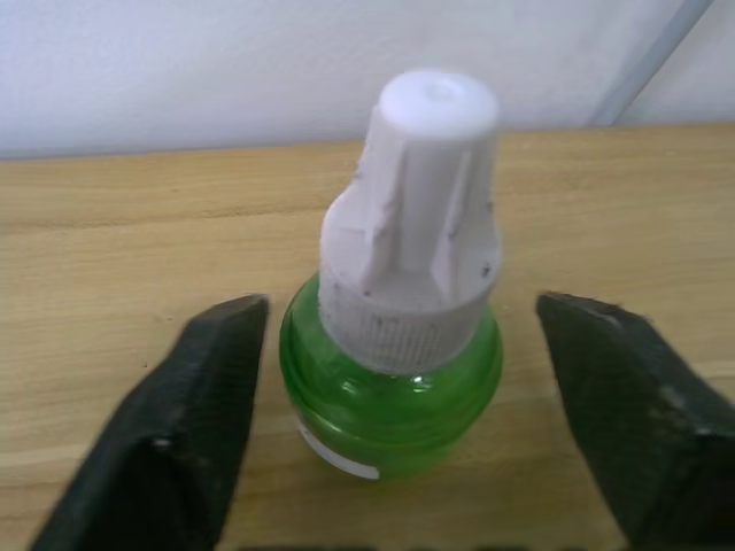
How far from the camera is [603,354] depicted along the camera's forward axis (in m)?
0.074

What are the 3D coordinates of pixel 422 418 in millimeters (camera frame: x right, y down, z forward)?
(9, 24, 72)

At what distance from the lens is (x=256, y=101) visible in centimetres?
15.8

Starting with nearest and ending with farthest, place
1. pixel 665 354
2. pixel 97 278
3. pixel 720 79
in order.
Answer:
pixel 665 354
pixel 97 278
pixel 720 79

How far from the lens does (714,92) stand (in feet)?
0.588

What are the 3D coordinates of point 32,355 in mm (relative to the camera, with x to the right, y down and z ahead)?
(-78, 21, 106)

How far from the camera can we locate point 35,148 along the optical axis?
0.160 m

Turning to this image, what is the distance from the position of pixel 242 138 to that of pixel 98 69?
49mm

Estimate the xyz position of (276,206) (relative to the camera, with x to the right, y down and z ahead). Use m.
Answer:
(-0.027, -0.020, 0.144)

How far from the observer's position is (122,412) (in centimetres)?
6.2

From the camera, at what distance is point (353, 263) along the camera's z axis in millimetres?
61

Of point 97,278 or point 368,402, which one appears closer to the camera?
point 368,402

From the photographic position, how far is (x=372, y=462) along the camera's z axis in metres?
0.076

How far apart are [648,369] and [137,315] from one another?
4.33 inches

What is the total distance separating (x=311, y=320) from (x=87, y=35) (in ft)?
0.401

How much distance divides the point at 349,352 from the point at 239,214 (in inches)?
3.29

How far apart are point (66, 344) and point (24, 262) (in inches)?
1.33

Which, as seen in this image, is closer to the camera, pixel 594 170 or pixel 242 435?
pixel 242 435

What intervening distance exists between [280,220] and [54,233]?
6.5cm

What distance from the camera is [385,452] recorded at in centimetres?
7.3

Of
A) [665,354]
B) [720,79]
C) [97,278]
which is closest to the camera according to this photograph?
[665,354]

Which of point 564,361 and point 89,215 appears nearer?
point 564,361

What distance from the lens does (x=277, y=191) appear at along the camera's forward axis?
0.149 meters
